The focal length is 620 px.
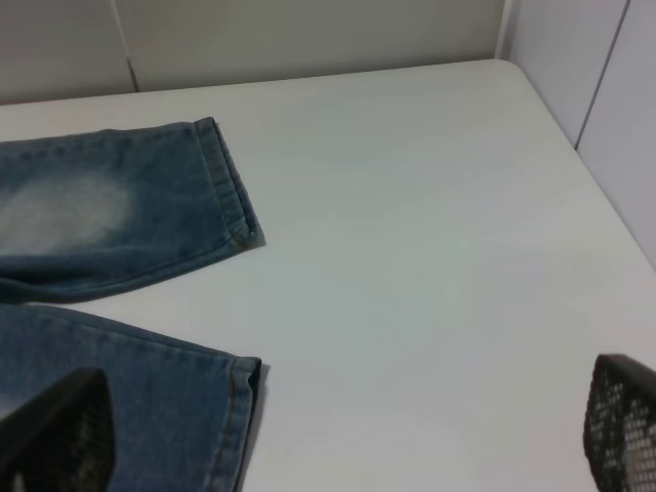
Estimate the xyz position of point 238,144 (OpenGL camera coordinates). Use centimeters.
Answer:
(-8.9, 10.1, -60.4)

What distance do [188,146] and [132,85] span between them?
13.9cm

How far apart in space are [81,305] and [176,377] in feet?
0.342

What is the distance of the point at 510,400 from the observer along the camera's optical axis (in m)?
0.415

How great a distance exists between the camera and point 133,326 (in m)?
0.456

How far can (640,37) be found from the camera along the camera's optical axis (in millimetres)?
488

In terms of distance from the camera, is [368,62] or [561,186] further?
[368,62]

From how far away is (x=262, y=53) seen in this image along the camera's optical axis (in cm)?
68.1

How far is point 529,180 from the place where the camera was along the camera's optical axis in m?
0.566

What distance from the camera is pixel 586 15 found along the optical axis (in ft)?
1.856

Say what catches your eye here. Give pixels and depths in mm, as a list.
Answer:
- counter (431, 257): 502 mm

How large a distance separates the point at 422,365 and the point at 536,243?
156 millimetres

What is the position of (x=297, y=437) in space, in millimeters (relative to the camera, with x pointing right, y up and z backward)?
(-21, -120, -399)

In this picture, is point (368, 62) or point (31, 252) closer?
point (31, 252)

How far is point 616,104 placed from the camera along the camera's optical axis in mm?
533

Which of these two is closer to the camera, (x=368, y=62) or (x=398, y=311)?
(x=398, y=311)

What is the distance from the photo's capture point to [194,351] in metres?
0.440

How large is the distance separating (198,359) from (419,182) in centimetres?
25.5
